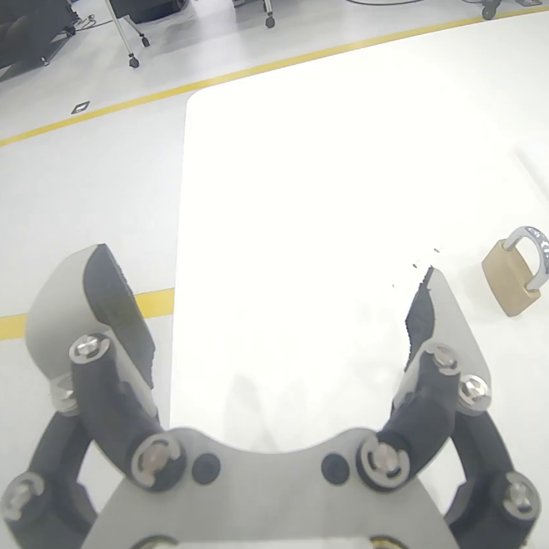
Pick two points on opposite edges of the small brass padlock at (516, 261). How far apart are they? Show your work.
Real span ≈ 4.2 cm
Endpoints: (502, 239), (539, 296)
Span in pixels = √((539 - 502)² + (296 - 239)²) = 68 px
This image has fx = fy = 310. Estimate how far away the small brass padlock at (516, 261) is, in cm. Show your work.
Depth = focal length · real span / span in pixels = 310 · 4.2 / 68 = 19.1 cm
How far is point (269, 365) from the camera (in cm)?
22.8
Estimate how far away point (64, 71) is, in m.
2.63
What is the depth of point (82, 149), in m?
1.79
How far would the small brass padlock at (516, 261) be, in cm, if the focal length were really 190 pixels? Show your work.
Depth = focal length · real span / span in pixels = 190 · 4.2 / 68 = 11.7 cm
